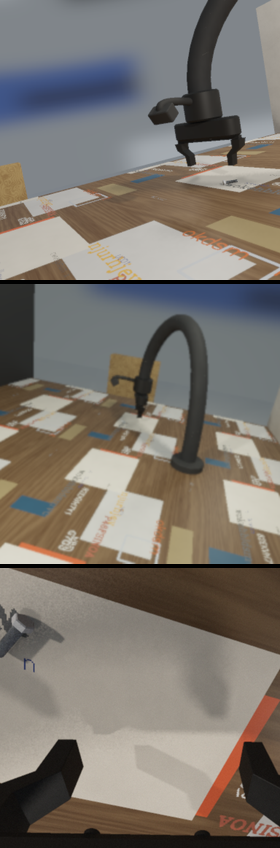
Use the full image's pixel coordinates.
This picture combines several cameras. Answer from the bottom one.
(1) After a 3.4 cm push forward along its pointing axis, is the end effector still shy of the bolt? Return a boolean.
Solution: false
(2) Horizontal alignment with the bolt requires moving which way, left or right? Reply in plain English.
Solution: Should be left.
